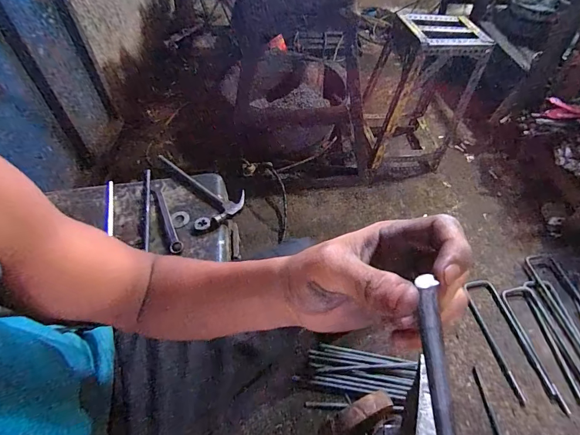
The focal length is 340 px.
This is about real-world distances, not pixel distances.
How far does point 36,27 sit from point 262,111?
0.804 meters

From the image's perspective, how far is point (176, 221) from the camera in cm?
79.8

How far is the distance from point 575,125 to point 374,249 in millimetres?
1371

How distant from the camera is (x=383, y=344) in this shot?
95.4 centimetres

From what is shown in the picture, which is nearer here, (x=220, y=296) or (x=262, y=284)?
(x=262, y=284)

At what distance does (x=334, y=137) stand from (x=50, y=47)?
39.52 inches

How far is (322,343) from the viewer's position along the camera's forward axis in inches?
38.31

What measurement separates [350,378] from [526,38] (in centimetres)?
167.0

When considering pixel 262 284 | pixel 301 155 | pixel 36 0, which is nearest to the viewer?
pixel 262 284

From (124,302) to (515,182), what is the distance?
154.0 cm

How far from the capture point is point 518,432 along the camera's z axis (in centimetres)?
82.0

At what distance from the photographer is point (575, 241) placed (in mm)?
1105

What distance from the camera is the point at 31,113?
1.097 meters

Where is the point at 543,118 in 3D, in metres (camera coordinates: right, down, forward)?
(0.935, -0.365, 1.176)

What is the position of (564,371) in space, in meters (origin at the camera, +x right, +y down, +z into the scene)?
(0.797, 0.448, 0.920)

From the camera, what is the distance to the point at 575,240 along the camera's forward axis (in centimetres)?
111.0

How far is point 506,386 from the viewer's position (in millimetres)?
895

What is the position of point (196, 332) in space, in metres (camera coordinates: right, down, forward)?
(-0.091, 0.114, 0.352)

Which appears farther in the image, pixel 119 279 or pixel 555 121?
pixel 555 121

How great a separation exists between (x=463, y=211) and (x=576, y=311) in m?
0.489

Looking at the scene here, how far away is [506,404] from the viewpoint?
0.865 meters

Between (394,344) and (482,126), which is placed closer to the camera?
(394,344)

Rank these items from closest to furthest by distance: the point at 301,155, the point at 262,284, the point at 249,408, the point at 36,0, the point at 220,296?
1. the point at 262,284
2. the point at 220,296
3. the point at 249,408
4. the point at 36,0
5. the point at 301,155
